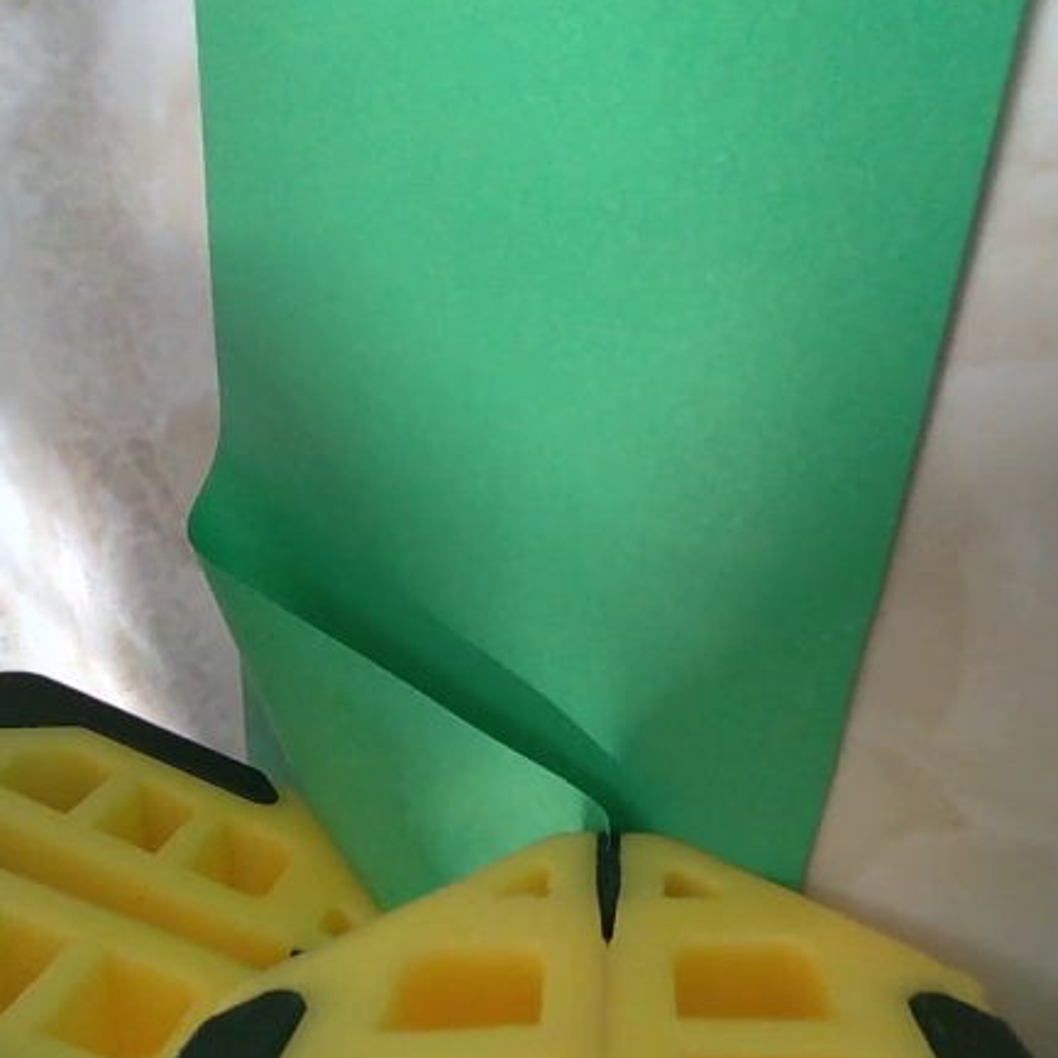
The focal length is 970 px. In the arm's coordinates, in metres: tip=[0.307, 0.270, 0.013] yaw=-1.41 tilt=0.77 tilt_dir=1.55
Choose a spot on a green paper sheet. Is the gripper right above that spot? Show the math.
Green paper sheet: at (592, 218)
Going straight down, the gripper lands at: (632, 872)
Gap right in the picture ≈ -0.003 m
Gap up in the picture ≈ 0.062 m
Picture right, in the arm's axes = (cos(yaw), sin(yaw)) = (cos(-1.41), sin(-1.41)) = (0.160, -0.987)
Picture up, in the arm's axes = (-sin(yaw), cos(yaw)) = (0.987, 0.160)
Move = gap right × picture right + gap up × picture up = -0.003 × (0.160, -0.987) + 0.062 × (0.987, 0.160) = (0.061, 0.013) m
Target = tip + move = (0.307, 0.270) + (0.061, 0.013) = (0.368, 0.283) m
Length of the move = √(0.061² + 0.013²) = 0.062 m
Lined up (within 0.02 m)? 0.062 ≥ 0.02, so no
